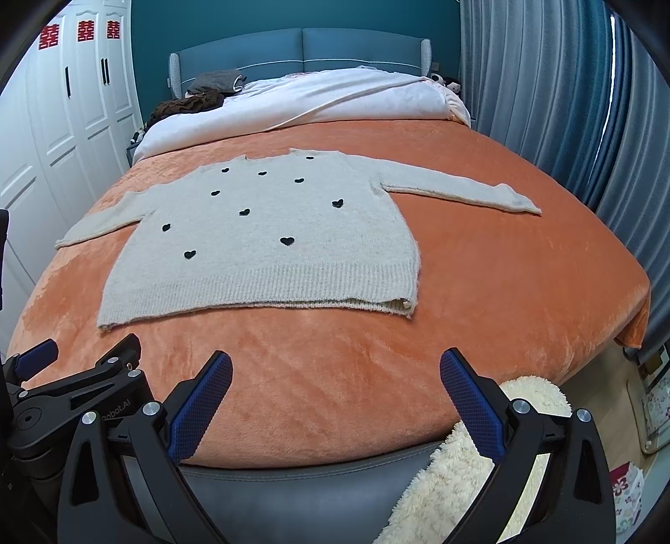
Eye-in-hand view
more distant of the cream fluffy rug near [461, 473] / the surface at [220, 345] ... the surface at [220, 345]
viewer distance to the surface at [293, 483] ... 7.5in
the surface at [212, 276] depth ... 13.1in
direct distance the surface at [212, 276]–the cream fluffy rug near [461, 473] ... 14.7in
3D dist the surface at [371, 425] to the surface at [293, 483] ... 3.9in
